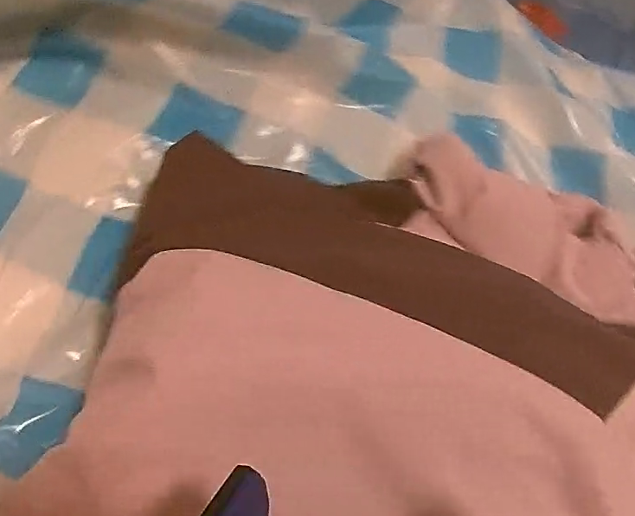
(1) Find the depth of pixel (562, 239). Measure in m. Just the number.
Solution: 0.347
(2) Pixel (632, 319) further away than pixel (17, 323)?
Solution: yes
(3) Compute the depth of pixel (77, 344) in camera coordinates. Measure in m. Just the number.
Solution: 0.257
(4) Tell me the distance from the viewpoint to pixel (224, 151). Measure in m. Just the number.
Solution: 0.331
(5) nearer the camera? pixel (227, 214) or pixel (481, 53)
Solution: pixel (227, 214)
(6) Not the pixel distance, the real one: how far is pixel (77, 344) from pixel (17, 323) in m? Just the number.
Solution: 0.037
